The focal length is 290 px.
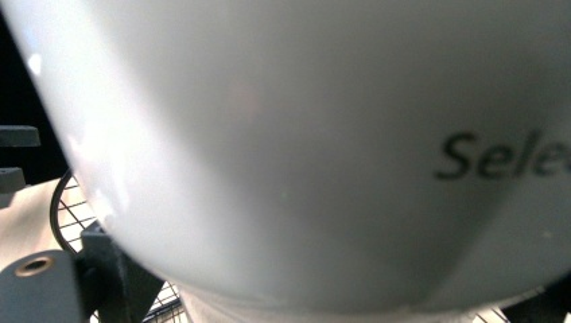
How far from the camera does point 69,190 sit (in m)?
0.408

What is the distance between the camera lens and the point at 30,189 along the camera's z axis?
421 millimetres

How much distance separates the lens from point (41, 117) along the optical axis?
1.361ft

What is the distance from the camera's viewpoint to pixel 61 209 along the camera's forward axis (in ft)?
1.224

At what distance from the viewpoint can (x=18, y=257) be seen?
1.041ft

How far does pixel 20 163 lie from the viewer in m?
0.401

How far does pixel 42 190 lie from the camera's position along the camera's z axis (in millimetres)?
416

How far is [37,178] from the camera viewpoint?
41.9 cm

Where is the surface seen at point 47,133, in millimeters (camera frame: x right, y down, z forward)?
(-343, -40, 420)

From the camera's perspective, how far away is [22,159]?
0.400 m
